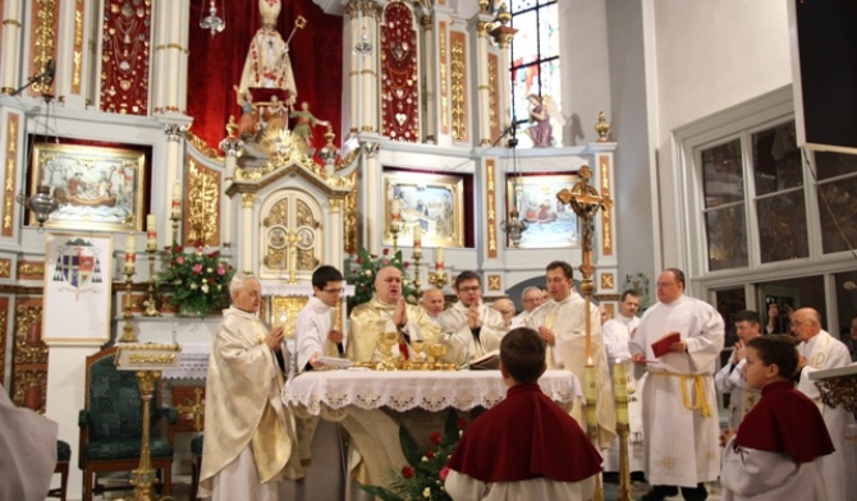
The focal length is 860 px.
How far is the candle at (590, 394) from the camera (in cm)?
526.2
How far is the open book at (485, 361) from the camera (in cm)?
553.1
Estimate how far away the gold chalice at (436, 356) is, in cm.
558.6
